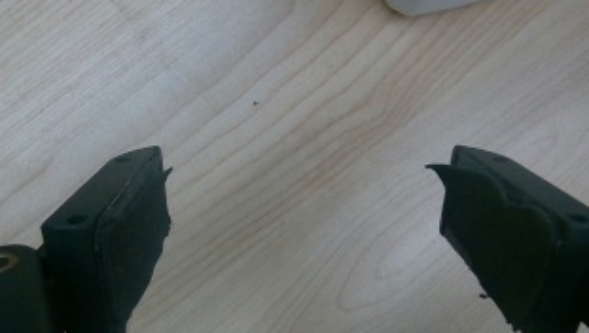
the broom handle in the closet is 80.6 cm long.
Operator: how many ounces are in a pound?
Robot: 16 ounces
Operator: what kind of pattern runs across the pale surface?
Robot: wavy wood grain
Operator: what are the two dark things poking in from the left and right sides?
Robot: they're the gripper's fingers.
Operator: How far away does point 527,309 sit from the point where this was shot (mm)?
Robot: 79 millimeters
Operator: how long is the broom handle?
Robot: 80.6 cm
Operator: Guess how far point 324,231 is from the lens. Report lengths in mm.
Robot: 185 millimeters
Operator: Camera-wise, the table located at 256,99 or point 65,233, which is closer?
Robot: point 65,233
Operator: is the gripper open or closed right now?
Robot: it's open
